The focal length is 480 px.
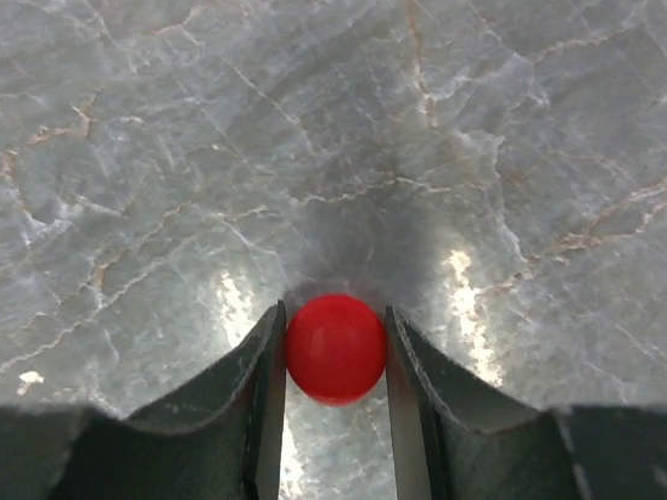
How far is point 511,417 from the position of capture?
0.07m

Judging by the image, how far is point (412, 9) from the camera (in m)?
0.14

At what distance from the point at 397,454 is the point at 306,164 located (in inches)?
3.45

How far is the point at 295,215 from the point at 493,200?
6.2cm

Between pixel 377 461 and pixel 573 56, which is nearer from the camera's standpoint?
pixel 573 56

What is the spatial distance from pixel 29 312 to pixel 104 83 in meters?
0.08

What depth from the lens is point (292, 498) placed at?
163 millimetres

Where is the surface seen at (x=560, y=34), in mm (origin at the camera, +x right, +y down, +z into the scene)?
(67, -64, 138)

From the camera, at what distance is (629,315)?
145mm

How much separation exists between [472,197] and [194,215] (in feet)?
0.29

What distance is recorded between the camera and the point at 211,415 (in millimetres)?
72

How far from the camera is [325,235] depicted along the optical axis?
0.15 metres

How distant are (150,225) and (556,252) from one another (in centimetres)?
13.0

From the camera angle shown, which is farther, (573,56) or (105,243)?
(105,243)

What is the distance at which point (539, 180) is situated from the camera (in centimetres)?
14.3

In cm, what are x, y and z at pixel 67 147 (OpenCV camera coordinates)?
(-8.7, -3.3, 15.7)

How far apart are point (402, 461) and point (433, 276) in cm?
5.9

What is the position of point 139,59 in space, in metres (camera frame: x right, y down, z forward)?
(-0.061, -0.060, 0.151)

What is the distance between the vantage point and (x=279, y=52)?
14.7cm

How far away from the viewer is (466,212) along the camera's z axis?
0.15 metres
